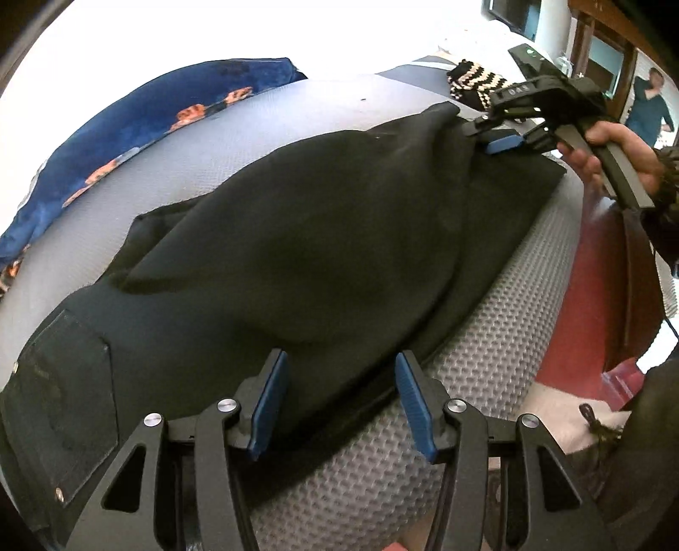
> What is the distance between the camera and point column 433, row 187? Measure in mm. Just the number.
194
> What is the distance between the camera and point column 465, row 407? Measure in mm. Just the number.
72
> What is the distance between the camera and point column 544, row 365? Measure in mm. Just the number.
137
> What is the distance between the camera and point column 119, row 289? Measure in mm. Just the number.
139
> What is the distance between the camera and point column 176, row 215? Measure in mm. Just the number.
193
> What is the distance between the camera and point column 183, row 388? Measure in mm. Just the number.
110
